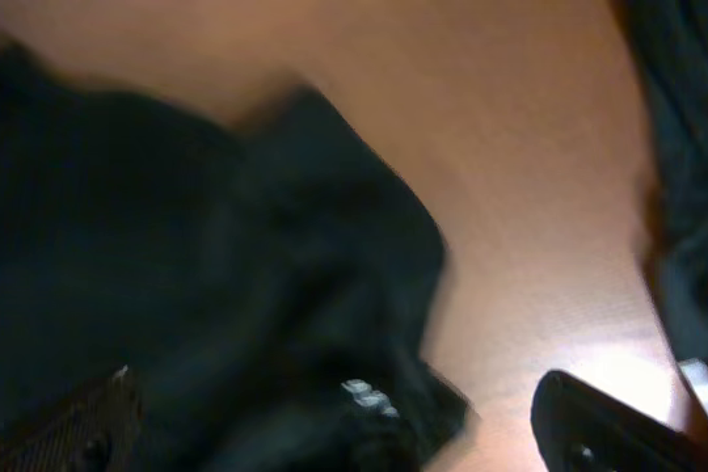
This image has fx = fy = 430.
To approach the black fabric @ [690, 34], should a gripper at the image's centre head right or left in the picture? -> right
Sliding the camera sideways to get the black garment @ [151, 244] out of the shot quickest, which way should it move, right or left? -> right
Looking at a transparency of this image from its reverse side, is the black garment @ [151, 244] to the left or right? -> right
